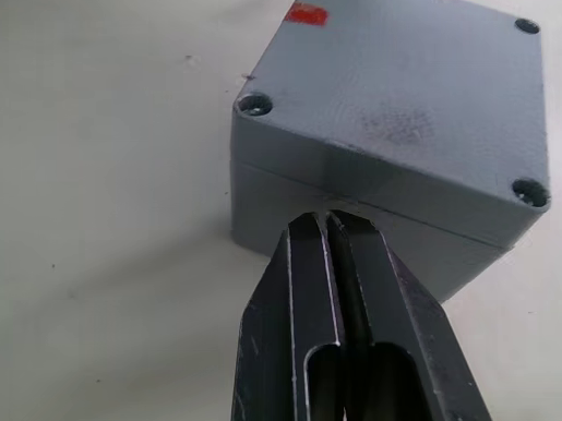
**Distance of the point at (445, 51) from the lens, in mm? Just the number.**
111

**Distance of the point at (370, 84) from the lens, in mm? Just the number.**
99

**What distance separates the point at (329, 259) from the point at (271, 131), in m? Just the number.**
0.029

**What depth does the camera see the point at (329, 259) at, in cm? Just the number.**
8.2

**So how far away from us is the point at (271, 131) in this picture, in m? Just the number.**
0.090

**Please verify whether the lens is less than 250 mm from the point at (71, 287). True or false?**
true

